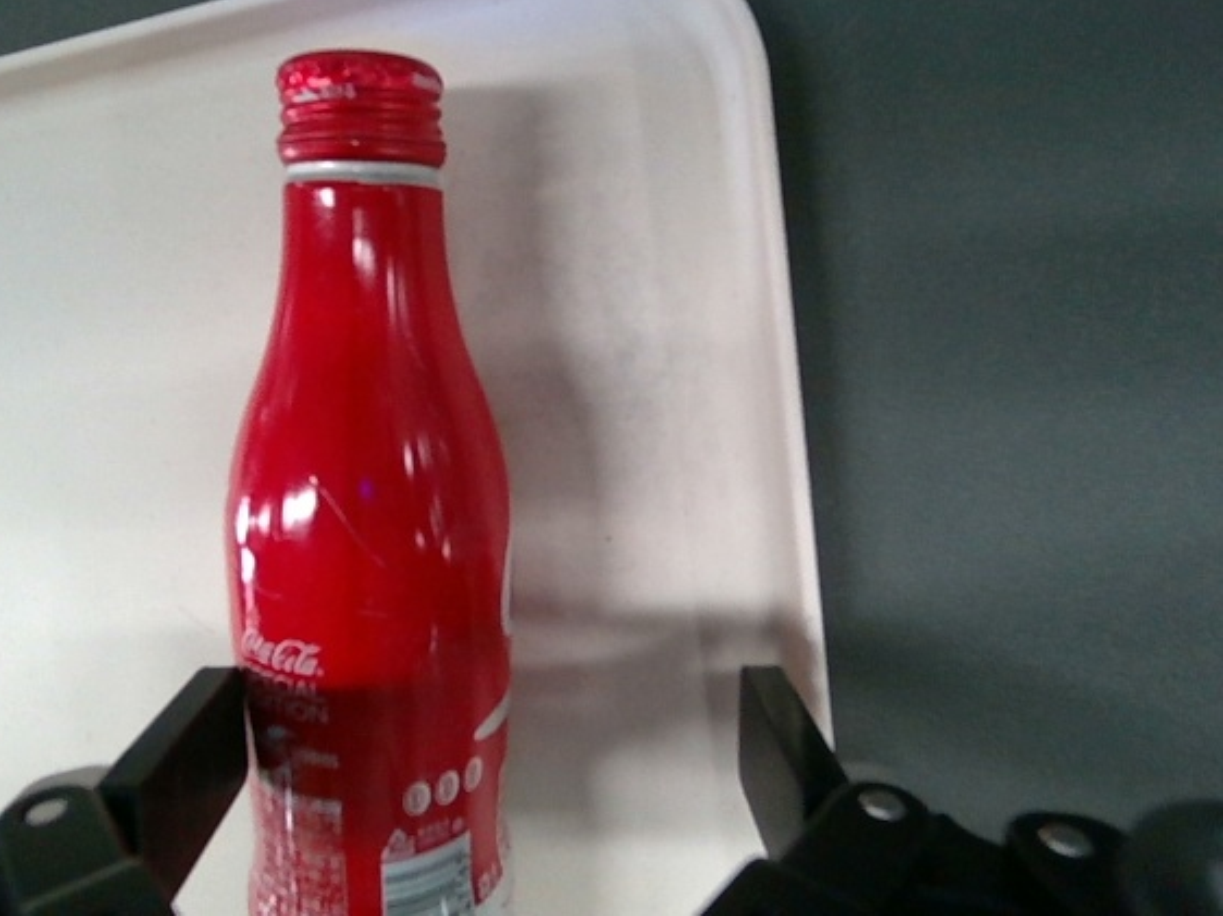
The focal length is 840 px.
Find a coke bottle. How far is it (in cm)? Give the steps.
Location: (368, 475)
Edge pixels: (231, 484), (505, 482)
Apparent span = sqrt((505 - 231)^2 + (484 - 482)^2) = 274 px
True span ≈ 4.7 cm
Distance from the camera = focal length * true span / apparent span = 840 * 4.7 / 274 = 14.4 cm
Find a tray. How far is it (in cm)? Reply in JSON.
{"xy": [55, 214], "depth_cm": 20.5}
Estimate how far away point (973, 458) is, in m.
0.16
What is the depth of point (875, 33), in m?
0.16
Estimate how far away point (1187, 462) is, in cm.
15.5
